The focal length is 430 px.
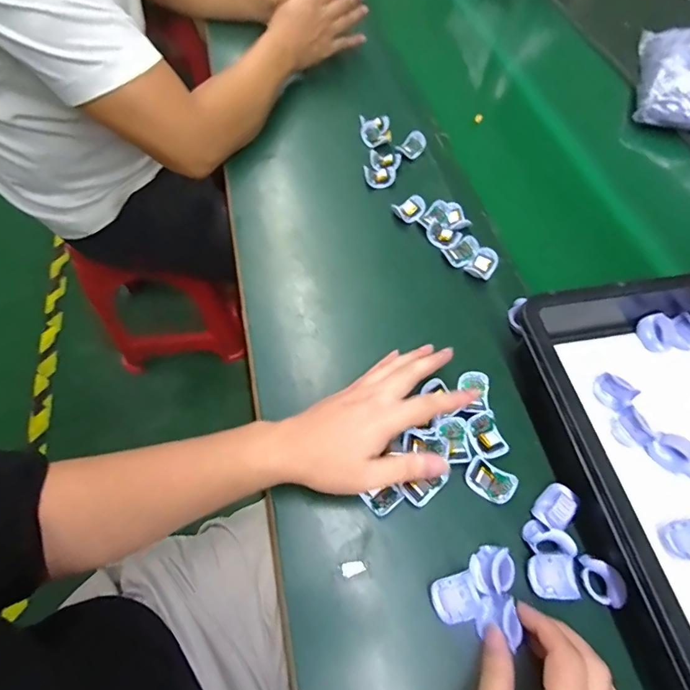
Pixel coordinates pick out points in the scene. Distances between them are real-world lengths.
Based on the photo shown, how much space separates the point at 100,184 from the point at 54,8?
0.318 meters

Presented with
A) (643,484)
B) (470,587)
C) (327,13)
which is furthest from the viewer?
(327,13)

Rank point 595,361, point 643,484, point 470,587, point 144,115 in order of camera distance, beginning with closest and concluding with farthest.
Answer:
1. point 470,587
2. point 643,484
3. point 595,361
4. point 144,115

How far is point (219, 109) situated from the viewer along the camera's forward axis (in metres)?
0.575

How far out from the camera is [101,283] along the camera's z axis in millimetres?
964

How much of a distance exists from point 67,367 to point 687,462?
1395mm

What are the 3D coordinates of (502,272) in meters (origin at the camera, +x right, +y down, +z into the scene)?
(0.191, -0.089, 0.521)

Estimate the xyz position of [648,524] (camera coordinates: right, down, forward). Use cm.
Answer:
(27.9, 16.5, 39.7)

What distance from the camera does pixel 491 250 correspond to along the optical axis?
0.525 meters

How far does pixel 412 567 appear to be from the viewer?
1.271 ft

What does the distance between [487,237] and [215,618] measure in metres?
0.540

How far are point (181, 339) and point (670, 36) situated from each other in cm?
121.4

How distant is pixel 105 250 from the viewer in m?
0.897

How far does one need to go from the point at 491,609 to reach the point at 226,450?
25.0 cm

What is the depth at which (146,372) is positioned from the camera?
1.206m

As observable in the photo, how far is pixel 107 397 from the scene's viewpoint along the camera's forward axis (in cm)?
120.3

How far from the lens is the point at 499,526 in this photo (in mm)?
387

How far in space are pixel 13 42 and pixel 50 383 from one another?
39.39 inches

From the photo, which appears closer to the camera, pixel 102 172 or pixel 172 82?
pixel 172 82

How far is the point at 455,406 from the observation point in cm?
38.5

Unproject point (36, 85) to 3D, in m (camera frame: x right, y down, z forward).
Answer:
(-0.394, -0.332, 0.554)

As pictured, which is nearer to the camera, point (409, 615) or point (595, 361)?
point (409, 615)

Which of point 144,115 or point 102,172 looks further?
point 102,172
